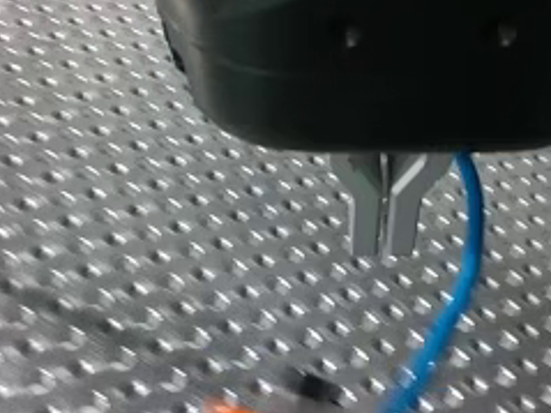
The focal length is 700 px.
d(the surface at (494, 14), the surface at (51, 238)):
0.250 meters
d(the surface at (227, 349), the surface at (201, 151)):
0.119 meters
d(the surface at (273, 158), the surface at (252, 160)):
0.011 meters
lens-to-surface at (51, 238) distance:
0.297 meters
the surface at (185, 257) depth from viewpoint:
0.303 meters
